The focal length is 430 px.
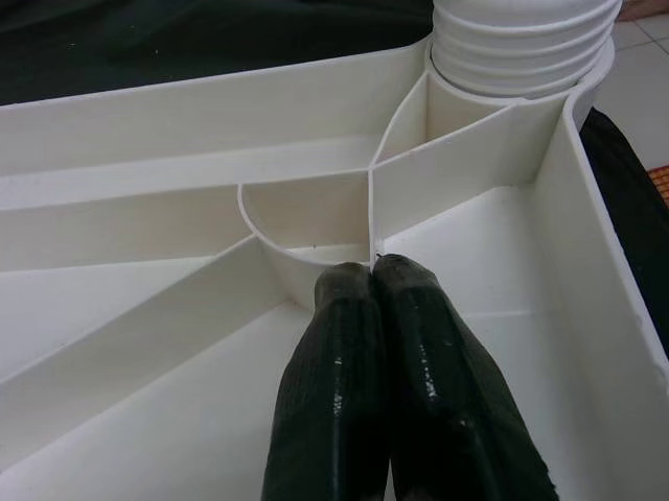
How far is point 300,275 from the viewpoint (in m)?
0.13

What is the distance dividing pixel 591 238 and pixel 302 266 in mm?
79

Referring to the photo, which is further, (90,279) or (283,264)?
(90,279)

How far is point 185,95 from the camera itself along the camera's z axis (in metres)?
0.18

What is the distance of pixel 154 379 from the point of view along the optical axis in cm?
14.6

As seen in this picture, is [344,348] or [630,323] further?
[630,323]

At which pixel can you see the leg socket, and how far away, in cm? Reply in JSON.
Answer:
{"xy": [518, 47], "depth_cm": 12.2}

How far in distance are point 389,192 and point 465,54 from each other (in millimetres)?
49

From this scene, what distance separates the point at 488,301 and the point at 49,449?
0.505 ft

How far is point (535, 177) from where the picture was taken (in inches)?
6.02

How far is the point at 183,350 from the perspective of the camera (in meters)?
0.14

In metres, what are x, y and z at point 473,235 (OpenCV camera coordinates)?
(0.048, -0.005, 0.150)

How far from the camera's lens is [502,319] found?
12.8 centimetres

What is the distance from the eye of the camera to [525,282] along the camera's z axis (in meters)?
0.13

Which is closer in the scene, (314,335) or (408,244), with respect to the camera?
(314,335)

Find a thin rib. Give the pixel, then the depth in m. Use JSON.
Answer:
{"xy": [372, 209], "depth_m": 0.143}

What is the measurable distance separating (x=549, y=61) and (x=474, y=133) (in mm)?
29

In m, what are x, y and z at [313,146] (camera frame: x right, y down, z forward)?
(-0.013, -0.051, 0.213)

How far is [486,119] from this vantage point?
0.13 meters
